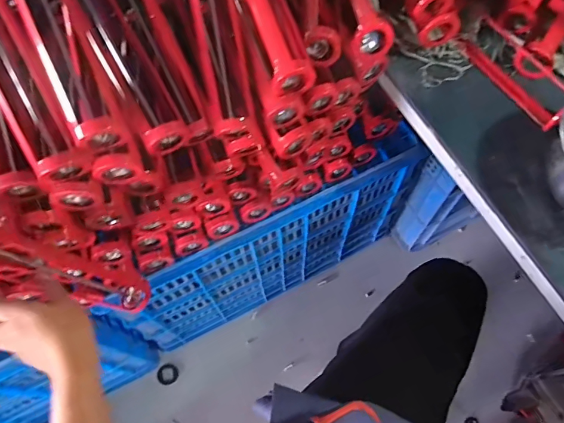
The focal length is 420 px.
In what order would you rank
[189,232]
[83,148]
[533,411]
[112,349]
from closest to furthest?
[83,148] < [533,411] < [189,232] < [112,349]

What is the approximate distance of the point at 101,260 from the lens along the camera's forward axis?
60.8cm

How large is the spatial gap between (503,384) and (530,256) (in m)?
0.638

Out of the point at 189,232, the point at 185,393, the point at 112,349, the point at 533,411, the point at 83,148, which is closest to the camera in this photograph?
the point at 83,148

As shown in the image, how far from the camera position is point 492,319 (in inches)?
40.97

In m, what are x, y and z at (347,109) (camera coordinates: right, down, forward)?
(0.100, -0.152, 0.639)

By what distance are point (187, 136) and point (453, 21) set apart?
1.255ft

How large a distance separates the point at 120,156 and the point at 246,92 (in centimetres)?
16.7

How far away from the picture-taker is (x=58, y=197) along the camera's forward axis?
489 millimetres

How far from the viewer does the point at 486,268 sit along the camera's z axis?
1.082m

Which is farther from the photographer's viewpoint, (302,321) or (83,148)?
(302,321)

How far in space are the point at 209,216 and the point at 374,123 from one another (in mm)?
326

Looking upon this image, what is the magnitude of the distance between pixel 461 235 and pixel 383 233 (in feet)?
0.718

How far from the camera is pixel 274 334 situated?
100.9cm

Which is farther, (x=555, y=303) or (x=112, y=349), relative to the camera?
(x=112, y=349)

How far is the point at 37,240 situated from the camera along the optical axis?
1.731 ft

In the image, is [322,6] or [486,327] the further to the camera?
[486,327]

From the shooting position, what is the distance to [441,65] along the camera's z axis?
0.624 meters

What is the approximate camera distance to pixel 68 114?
44.7 centimetres

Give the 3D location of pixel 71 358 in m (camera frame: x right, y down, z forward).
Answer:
(-0.210, 0.149, 0.420)

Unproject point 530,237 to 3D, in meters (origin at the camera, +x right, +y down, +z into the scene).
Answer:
(0.311, 0.033, 0.497)

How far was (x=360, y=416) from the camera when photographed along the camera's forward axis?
35.6 cm

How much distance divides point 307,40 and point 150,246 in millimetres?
374
